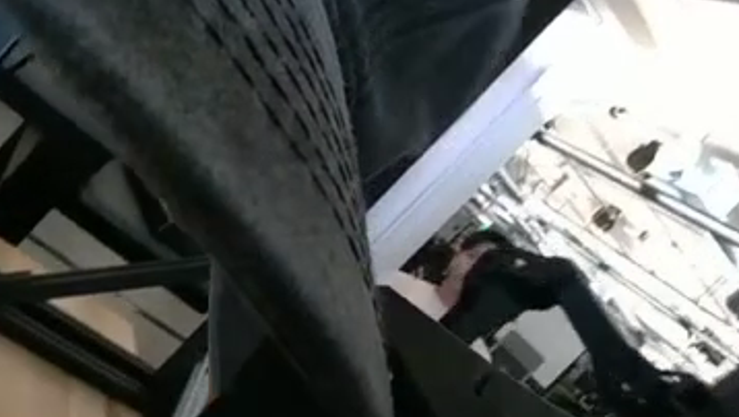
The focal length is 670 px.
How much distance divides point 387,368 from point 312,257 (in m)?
0.017

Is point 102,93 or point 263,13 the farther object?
point 263,13

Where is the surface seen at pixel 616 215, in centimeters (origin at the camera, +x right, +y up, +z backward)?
(162.5, -4.6, -465.2)

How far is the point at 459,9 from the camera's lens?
0.515 feet

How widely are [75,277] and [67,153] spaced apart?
1.026ft

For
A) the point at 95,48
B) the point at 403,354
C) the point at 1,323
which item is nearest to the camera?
the point at 95,48

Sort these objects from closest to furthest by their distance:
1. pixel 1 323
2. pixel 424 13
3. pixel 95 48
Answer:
pixel 95 48 → pixel 424 13 → pixel 1 323

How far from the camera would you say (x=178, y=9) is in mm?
69

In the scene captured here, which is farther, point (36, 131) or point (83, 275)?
point (36, 131)

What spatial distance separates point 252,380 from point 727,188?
4.497 meters

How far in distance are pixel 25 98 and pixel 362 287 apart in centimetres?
85.8

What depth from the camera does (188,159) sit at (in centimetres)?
6.3

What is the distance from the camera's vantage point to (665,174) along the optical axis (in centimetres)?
423.7

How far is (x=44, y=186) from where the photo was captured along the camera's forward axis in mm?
870

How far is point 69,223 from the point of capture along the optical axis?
892mm

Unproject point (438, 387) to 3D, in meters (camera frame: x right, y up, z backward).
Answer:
(0.007, -0.019, -0.073)

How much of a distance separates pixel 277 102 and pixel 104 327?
29.43 inches

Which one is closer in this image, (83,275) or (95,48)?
(95,48)

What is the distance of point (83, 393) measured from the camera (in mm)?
654

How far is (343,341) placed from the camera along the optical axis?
0.077 m

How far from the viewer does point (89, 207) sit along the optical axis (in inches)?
34.74

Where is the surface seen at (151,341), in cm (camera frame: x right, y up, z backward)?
(-27.1, -16.5, -80.9)
